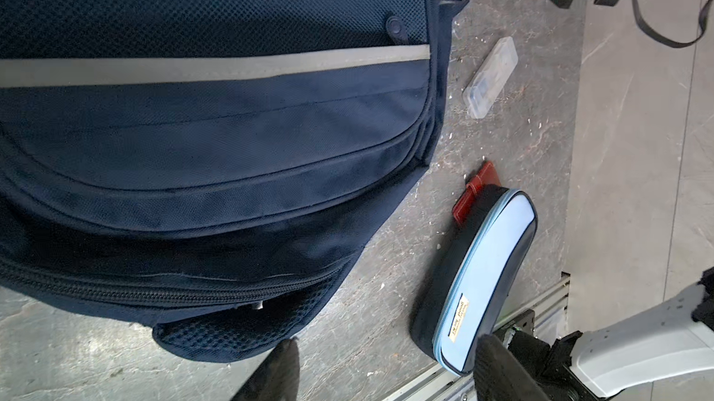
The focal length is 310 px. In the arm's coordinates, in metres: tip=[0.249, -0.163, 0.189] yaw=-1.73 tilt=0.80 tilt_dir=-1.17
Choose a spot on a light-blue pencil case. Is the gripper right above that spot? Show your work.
Light-blue pencil case: at (484, 264)
Where the gripper would land: (252, 263)
Gap right in the picture ≈ 0.292 m
Gap up in the picture ≈ -0.069 m
Picture right, in the arm's axes = (cos(yaw), sin(yaw)) = (cos(-1.73), sin(-1.73)) = (-0.159, -0.987)
Picture up, in the arm's axes = (-sin(yaw), cos(yaw)) = (0.987, -0.159)
Move = gap right * picture right + gap up * picture up = 0.292 * (-0.159, -0.987) + (-0.069) * (0.987, -0.159) = (-0.115, -0.277) m
Target = tip + move = (0.249, -0.163) + (-0.115, -0.277) = (0.134, -0.440) m
Length of the move = sqrt((-0.115)^2 + (-0.277)^2) = 0.300 m
Lined up (within 0.02 m)? 0.300 >= 0.02, so no
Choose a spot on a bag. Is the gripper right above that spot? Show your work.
Bag: at (186, 120)
Where the gripper would land: (252, 263)
Gap right in the picture ≈ -0.031 m
Gap up in the picture ≈ 0.075 m
Picture right, in the arm's axes = (cos(yaw), sin(yaw)) = (cos(-1.73), sin(-1.73)) = (-0.159, -0.987)
Picture up, in the arm's axes = (-sin(yaw), cos(yaw)) = (0.987, -0.159)
Move = gap right * picture right + gap up * picture up = -0.031 * (-0.159, -0.987) + 0.075 * (0.987, -0.159) = (0.079, 0.019) m
Target = tip + move = (0.249, -0.163) + (0.079, 0.019) = (0.328, -0.144) m
Length of the move = sqrt(0.079^2 + 0.019^2) = 0.081 m
Lined up (within 0.02 m)? 0.081 >= 0.02, so no
